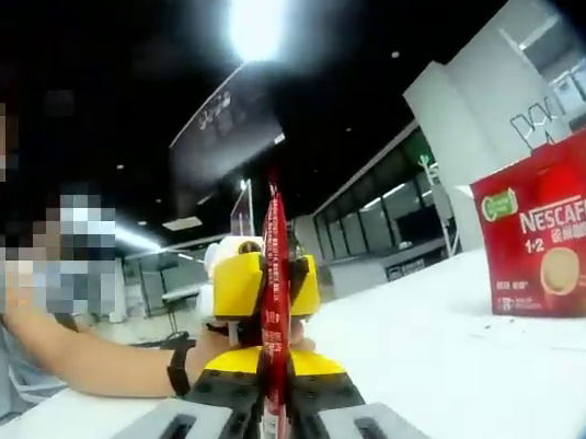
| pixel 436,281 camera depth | 0.478m |
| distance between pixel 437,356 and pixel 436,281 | 0.367m |
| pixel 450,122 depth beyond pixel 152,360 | 1.679m |
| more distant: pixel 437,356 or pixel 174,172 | pixel 174,172 |
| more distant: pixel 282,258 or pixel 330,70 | pixel 330,70 |
